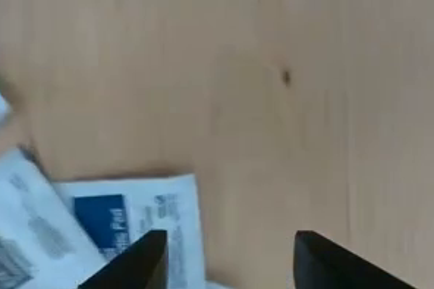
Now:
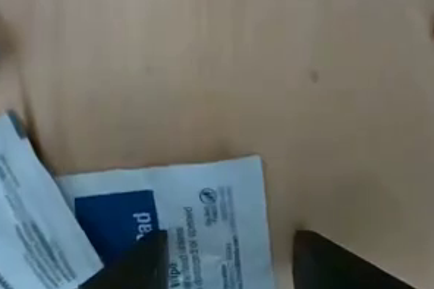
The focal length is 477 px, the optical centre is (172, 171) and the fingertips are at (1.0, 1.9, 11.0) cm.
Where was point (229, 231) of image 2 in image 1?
[174, 222]
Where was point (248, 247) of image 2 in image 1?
[187, 232]
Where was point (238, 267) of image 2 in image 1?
[180, 245]
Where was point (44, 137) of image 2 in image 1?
[45, 159]
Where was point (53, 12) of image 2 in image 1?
[44, 78]
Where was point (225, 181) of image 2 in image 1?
[172, 190]
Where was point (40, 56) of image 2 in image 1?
[38, 107]
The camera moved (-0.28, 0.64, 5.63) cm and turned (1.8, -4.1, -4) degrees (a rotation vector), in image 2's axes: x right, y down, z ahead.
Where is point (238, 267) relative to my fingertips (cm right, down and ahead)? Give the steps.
Match in image 1: (180, 245)
Lens distortion: small
Without the rotation = (180, 245) rotated by (-1.8, 4.1, 4) degrees = (209, 262)
Shift in x = 209 - 238 = -29 px
Pixels from centre = 209 - 172 = 37 px
Depth = (focal length * move right - pixels from centre * move ahead) / shift = (477 * (-0.28) - 37 * 5.63) / (-29) = (-133.56 - 208.31) / (-29) = -341.87 / (-29) = 11.8 cm
Right of the camera = (x - centre x) * depth / focal length = (238 - 172) * 11.8 / 477 = 1.6 cm
Down from the camera = (y - centre y) * depth / focal length = (267 - 171) * 11.8 / 477 = 2.4 cm
From the fingertips = (right, down, depth) - fingertips = (1.6, 2.4, 11.8) - (1.0, 1.9, 11.0) = (0.6, 0.5, 0.8) cm
Would closing now pinch that exact spot? maybe
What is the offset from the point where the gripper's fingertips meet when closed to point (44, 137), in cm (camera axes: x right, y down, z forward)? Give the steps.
Match in image 1: (45, 159)
Lens distortion: small
Without the rotation = (45, 159) rotated by (-1.8, 4.1, 4) degrees = (82, 167)
Shift in x = 82 - 44 = 38 px
Pixels from centre = 82 - 172 = -90 px
Depth = (focal length * move right - pixels from centre * move ahead) / shift = (477 * (-0.28) - (-90) * 5.63) / 38 = (-133.56 - (-506.7)) / 38 = 373.14 / 38 = 9.8 cm
Right of the camera = (x - centre x) * depth / focal length = (44 - 172) * 9.8 / 477 = -2.6 cm
Down from the camera = (y - centre y) * depth / focal length = (137 - 171) * 9.8 / 477 = -0.7 cm
From the fingertips = (right, down, depth) - fingertips = (-2.6, -0.7, 9.8) - (1.0, 1.9, 11.0) = (-3.6, -2.6, -1.2) cm
Would closing now pinch that exact spot? no
